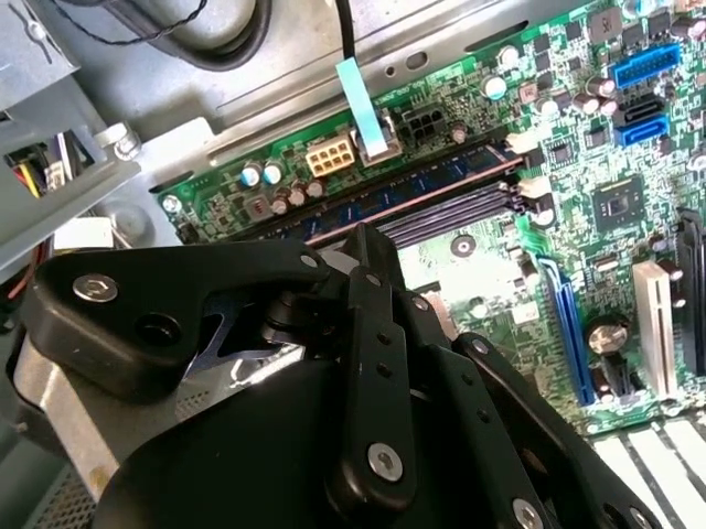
(1) Guess how far the point at (226, 427) is from the lens. Reply in plain English.
Solution: Close to 6.4 centimeters.
(2) The white latch seen at (536, 187) is how far from the camera? Reply in plain English.
Solution: The camera is 17.7 centimeters from the white latch seen at (536, 187).
(3) does the point at (249, 122) sit closer to the lens than the point at (482, 424) does
(yes/no)
Solution: No.
(4) So is the point at (354, 299) further from the camera than 6 centimeters, would you say? (yes/no)
Solution: Yes.
(5) Can you estimate how far the point at (249, 122) is from the point at (354, 299)? Reply in plain English.
Solution: That's roughly 12.1 centimeters.
(6) distance from camera to the point at (314, 259)? Reply in plain English.
Solution: Roughly 11.8 centimeters.
